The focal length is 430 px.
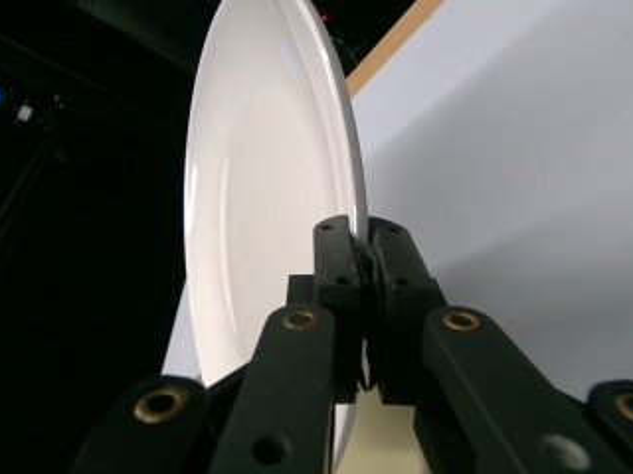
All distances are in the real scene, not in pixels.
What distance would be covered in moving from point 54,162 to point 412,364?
4.942ft

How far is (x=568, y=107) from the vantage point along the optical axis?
0.668 feet

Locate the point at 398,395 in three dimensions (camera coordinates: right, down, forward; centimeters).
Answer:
(1.5, 2.9, 7.9)

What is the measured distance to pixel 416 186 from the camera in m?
0.29

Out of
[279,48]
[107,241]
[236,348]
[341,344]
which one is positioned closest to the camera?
[341,344]

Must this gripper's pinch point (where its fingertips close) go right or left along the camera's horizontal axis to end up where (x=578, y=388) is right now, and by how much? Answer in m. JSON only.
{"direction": "right", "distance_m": 0.085}

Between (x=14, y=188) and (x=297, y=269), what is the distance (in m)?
1.35

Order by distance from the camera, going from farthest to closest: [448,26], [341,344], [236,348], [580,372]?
1. [448,26]
2. [236,348]
3. [580,372]
4. [341,344]

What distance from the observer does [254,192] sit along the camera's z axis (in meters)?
0.21

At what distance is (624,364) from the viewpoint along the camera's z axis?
0.475ft

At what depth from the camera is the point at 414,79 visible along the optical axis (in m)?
0.36

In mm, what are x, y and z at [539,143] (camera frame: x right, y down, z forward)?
(111, -47, 213)

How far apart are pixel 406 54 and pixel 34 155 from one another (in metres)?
1.29

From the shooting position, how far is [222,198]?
243mm

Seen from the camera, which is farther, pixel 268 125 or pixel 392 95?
pixel 392 95

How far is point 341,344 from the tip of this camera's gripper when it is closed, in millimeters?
36

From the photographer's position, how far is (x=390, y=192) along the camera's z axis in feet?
1.05

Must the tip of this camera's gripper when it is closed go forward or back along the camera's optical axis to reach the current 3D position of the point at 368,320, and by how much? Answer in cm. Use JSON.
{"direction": "back", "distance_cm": 2.6}

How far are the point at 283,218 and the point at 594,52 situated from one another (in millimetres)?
169

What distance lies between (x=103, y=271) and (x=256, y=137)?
1.20m

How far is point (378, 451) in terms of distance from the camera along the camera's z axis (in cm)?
22.9

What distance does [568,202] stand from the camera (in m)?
0.19

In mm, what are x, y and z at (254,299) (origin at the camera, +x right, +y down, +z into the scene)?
(-30, 30, 211)

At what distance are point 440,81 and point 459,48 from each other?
0.03 meters

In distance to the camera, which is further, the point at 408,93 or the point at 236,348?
the point at 408,93

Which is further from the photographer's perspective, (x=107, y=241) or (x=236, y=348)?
(x=107, y=241)

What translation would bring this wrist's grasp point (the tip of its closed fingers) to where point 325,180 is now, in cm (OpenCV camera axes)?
(-0.6, -2.7, 4.4)
